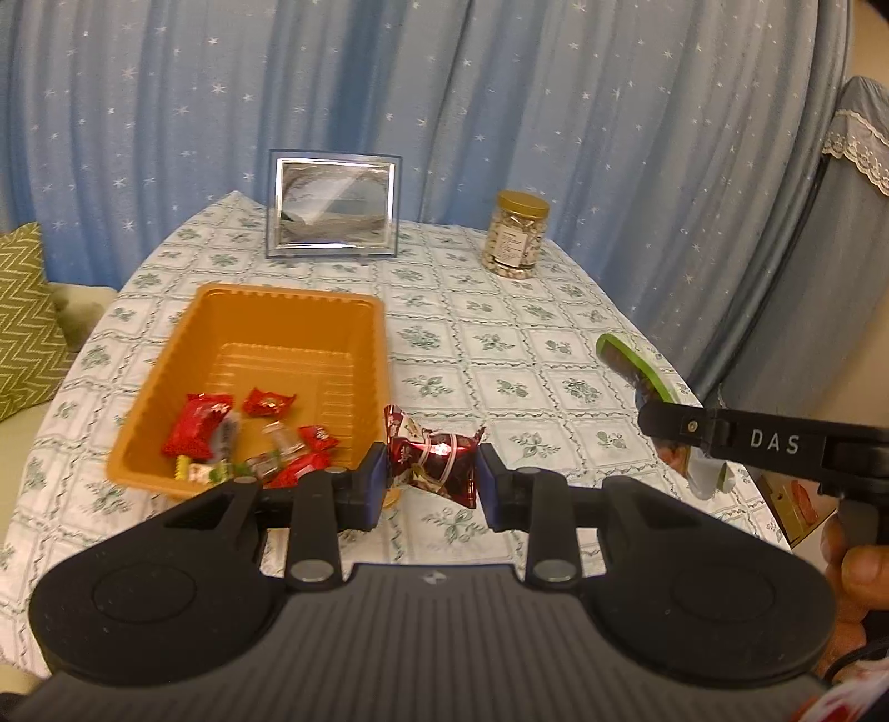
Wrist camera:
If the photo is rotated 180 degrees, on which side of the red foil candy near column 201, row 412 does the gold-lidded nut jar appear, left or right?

left

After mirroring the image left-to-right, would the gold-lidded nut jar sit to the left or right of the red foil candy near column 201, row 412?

left

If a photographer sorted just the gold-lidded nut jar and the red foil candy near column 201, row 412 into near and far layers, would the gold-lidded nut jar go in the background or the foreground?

the background

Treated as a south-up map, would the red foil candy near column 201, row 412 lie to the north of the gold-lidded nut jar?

yes

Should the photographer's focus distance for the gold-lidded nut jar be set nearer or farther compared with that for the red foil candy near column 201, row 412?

farther

